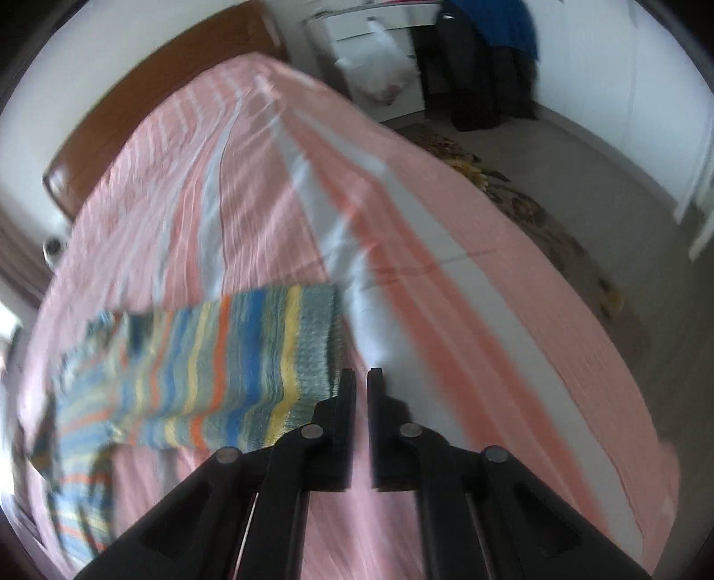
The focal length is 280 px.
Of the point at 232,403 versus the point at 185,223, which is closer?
the point at 232,403

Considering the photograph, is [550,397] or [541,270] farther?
[541,270]

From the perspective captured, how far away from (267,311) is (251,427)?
0.256 feet

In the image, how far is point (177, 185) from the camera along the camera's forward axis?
39.8cm

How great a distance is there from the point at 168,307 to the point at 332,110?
0.48 meters

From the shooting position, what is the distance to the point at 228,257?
226 mm

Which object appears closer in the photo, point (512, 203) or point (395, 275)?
point (395, 275)

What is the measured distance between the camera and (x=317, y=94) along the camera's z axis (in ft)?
2.08

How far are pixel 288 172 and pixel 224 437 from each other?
0.883ft

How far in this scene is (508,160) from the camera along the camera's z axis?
3.578 ft

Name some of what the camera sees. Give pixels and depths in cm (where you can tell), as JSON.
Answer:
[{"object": "floor rug", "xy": [513, 192], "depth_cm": 97.2}, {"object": "white bag", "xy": [379, 67], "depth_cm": 93.6}, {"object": "wooden headboard", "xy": [147, 107]}]

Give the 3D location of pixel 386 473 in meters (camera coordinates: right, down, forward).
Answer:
(0.007, 0.047, 0.066)

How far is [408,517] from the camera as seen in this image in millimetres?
99

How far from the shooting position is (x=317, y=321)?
0.17m

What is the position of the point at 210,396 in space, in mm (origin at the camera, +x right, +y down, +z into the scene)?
(-103, 64, 162)

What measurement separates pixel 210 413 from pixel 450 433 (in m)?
0.15

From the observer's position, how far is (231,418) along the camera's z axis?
14.5 cm

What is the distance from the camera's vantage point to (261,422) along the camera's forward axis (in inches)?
5.42
